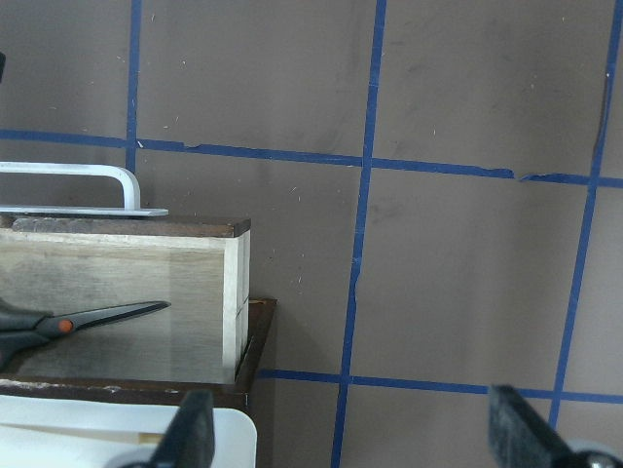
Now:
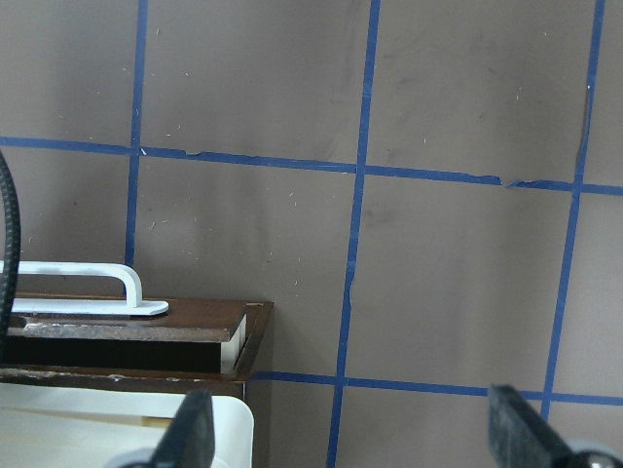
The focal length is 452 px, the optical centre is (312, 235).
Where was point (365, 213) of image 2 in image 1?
[371, 207]
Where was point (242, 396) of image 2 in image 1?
[245, 407]
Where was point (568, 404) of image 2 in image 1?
[579, 403]
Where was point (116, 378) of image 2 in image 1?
[112, 390]
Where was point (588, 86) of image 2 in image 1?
[607, 74]
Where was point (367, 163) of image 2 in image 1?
[374, 155]
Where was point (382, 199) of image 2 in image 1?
[389, 193]
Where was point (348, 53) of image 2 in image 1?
[354, 39]
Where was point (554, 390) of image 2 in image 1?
[565, 389]
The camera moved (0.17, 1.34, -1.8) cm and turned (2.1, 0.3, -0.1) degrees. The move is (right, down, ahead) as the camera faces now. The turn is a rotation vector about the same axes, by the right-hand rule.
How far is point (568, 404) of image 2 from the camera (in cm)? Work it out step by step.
Match in image 1: (579, 403)
Lens distortion: small
With the camera's turn undone = (579, 403) rotated by (-2.1, -0.3, 0.1) degrees = (579, 422)
Parallax in y = 422 − 404 = 18 px
Pixels from centre = 422 − 235 = 187 px
Depth = (focal length × move down − pixels from centre × move ahead) / parallax = (452 × 1.34 − 187 × (-1.8)) / 18 = (605.68 − (-336.6)) / 18 = 942.28 / 18 = 52.3 cm
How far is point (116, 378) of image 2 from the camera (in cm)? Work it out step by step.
Match in image 1: (112, 390)
Lens distortion: small
With the camera's turn undone = (112, 390) rotated by (-2.1, -0.3, 0.1) degrees = (106, 409)
Parallax in y = 409 − 378 = 31 px
Pixels from centre = 409 − 235 = 174 px
Depth = (focal length × move down − pixels from centre × move ahead) / parallax = (452 × 1.34 − 174 × (-1.8)) / 31 = (605.68 − (-313.2)) / 31 = 918.88 / 31 = 29.6 cm
